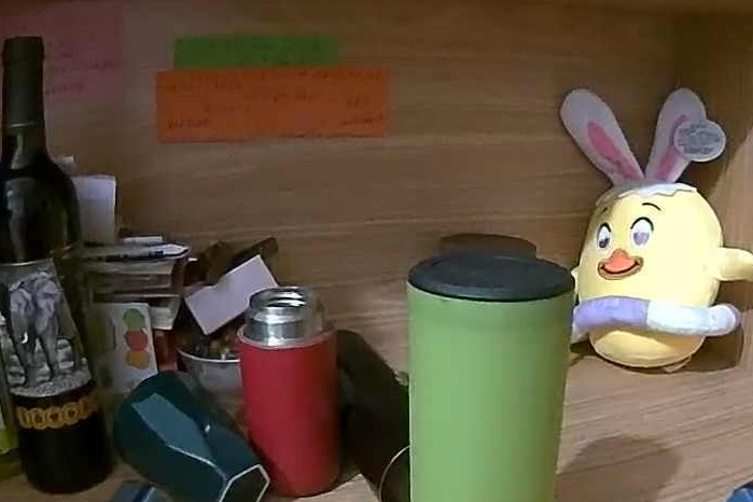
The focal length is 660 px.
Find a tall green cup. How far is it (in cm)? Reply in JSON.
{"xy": [489, 319], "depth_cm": 23.3}
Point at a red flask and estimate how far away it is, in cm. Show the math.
Location: (286, 338)
Edges: (243, 394), (337, 389)
Size in the image = sqrt((337 - 243)**2 + (394 - 389)**2) = 94 px
Physical size ~ 5.8 cm
Distance = focal length * physical size / size in the image = 660 * 5.8 / 94 = 40.7 cm
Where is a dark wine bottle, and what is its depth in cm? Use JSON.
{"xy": [28, 212], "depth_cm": 33.4}
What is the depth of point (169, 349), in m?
0.48
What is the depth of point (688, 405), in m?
0.55
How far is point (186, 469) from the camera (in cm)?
36.1
